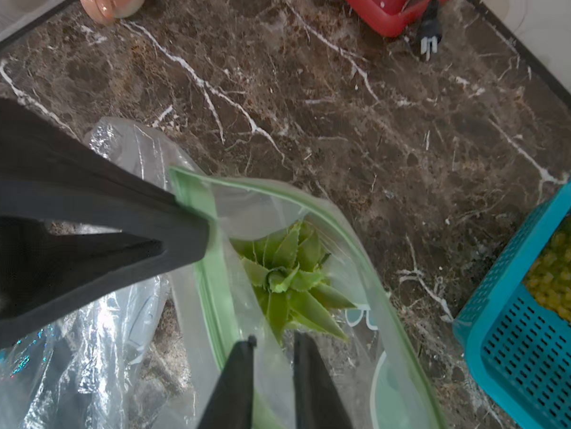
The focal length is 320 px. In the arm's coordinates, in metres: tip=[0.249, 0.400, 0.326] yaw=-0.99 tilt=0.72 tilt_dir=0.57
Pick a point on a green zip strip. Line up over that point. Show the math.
Green zip strip: at (222, 334)
Going straight down, the gripper lands at: (272, 287)
Offset right in the picture ≈ -0.021 m
Offset up in the picture ≈ -0.001 m
Picture right, in the arm's axes = (cos(yaw), sin(yaw)) = (cos(-0.99), sin(-0.99)) = (0.549, -0.836)
Picture up, in the arm's axes = (-sin(yaw), cos(yaw)) = (0.836, 0.549)
Move = offset right * picture right + offset up * picture up = -0.021 * (0.549, -0.836) + (-0.001) * (0.836, 0.549) = (-0.012, 0.017) m
New position = tip + move = (0.249, 0.400) + (-0.012, 0.017) = (0.237, 0.417) m
Distance to move = sqrt((-0.012)^2 + 0.017^2) = 0.021 m
Lined up before moving (within 0.02 m)? 0.021 >= 0.02, so no
